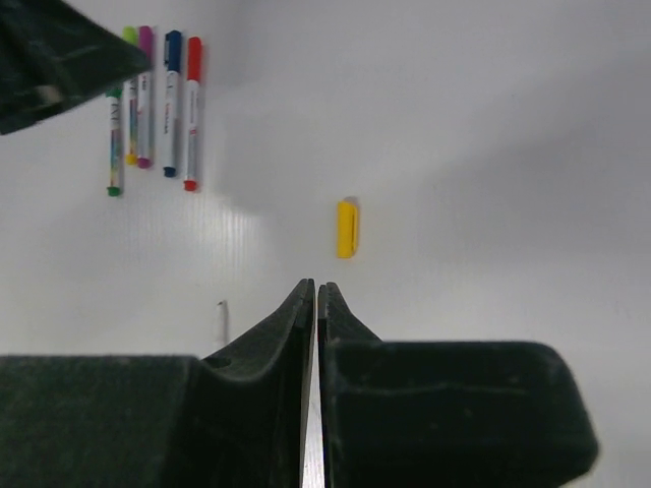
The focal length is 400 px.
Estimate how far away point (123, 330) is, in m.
0.355
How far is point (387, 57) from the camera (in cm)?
30.7
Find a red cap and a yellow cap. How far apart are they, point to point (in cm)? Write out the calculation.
Red cap: at (193, 43), depth ≈ 36.2 cm
Yellow cap: at (347, 208), depth ≈ 29.5 cm
Difference across the image ≈ 20.9 cm
Depth difference = 36.2 − 29.5 = 6.7 cm
Straight-line distance = √(difference across the image² + depth difference²) = √(20.9² + 6.7²) = 21.9 cm
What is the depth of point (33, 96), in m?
0.204
